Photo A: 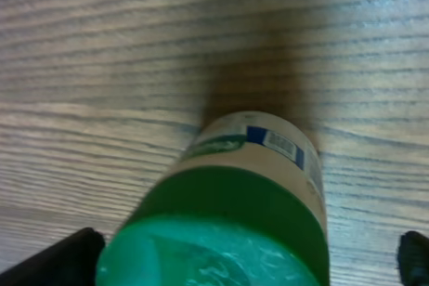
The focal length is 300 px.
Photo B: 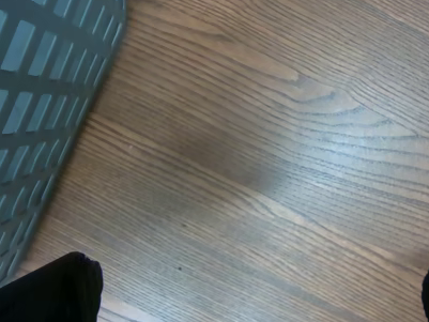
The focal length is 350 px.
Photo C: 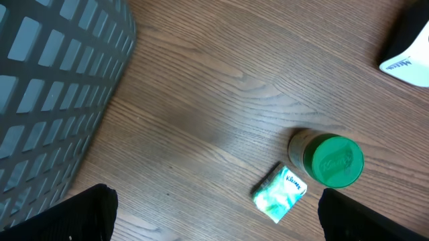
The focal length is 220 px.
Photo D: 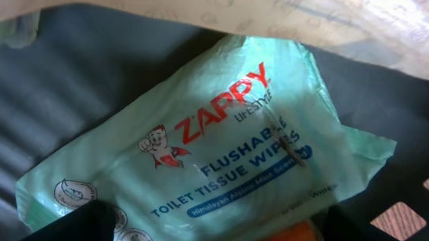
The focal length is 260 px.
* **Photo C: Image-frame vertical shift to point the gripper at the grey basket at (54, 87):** up
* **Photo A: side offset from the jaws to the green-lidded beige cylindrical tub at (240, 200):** left: 0.004 m
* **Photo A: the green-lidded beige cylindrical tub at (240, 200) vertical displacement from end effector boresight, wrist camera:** up: 0.024 m
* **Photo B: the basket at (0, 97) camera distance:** 0.178 m
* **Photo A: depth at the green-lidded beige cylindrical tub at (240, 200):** 0.077 m
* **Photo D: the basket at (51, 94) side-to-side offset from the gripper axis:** left: 0.058 m
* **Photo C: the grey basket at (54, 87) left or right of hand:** left
